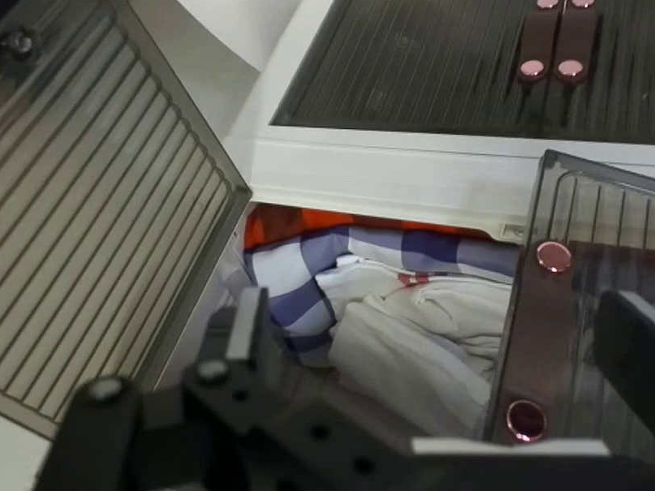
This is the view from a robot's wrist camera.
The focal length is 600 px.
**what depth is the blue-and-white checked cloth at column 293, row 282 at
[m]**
~0.485 meters

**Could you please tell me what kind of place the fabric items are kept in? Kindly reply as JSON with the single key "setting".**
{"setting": "a white storage bin with ribbed, see-through doors"}

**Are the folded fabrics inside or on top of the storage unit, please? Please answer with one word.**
Inside

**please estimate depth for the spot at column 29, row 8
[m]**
~0.273 meters

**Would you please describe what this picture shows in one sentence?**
A black gripper reaches towards an open white storage bin with ribbed, see-through doors, which holds white, blue-and-white checked and orange-red fabrics.

